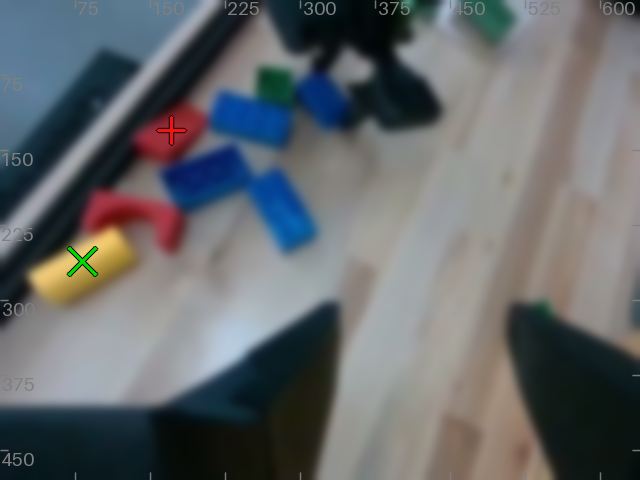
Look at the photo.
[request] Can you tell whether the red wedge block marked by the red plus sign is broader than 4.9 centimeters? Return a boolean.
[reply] False
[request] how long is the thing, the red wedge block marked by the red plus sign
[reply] It measures roughly 6.2 centimeters.
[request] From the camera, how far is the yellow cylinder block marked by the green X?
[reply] That's 29.7 centimeters.
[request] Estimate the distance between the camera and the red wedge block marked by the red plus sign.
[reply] Around 35.3 centimeters.
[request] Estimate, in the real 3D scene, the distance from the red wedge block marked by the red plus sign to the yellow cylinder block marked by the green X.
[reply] It's about 12.4 centimeters.
